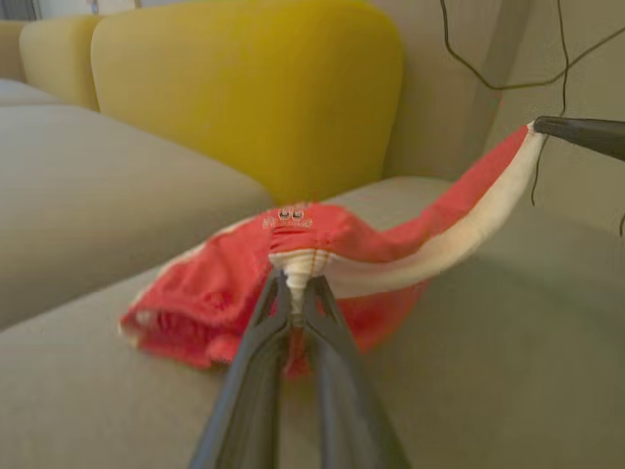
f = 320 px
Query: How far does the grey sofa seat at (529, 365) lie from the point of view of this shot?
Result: Around 0.231 m.
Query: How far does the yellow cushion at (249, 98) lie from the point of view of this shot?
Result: Around 0.661 m.
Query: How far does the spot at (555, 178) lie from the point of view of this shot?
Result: Around 0.862 m.
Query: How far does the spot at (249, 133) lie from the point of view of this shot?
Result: Around 0.687 m.
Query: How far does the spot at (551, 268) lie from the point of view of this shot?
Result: Around 0.366 m.
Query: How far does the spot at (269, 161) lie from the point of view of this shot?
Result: Around 0.670 m.
